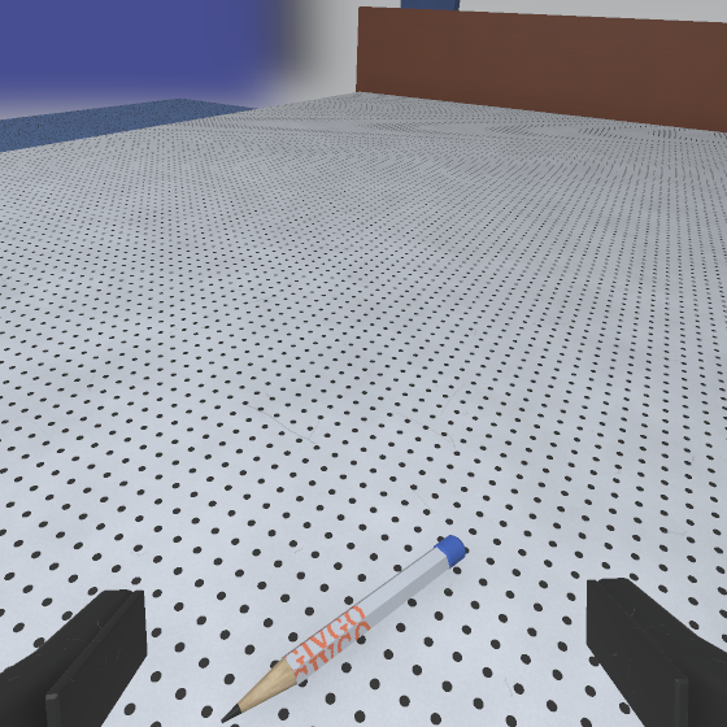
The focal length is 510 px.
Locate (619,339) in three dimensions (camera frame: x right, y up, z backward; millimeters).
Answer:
(153, 14, -302)

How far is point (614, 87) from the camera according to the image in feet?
3.472

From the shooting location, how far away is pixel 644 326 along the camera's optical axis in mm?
317

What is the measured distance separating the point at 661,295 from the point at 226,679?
0.357 metres

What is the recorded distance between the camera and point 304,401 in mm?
239

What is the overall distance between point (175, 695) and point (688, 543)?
175mm

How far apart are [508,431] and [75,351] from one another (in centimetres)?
22.2

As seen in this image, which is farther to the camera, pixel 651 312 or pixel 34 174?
pixel 34 174

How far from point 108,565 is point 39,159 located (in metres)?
0.599

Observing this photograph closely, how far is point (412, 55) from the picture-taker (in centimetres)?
120.6

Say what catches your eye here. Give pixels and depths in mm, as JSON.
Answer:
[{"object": "pencil", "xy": [352, 625], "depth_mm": 144}]

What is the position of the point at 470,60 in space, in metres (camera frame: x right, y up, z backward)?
(0.245, 0.693, -1.155)

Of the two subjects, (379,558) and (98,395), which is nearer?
(379,558)

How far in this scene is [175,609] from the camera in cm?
15.3

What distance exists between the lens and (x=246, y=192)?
20.30 inches

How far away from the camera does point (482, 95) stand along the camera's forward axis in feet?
3.868

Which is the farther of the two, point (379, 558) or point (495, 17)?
point (495, 17)

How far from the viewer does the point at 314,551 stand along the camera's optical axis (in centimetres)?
17.2
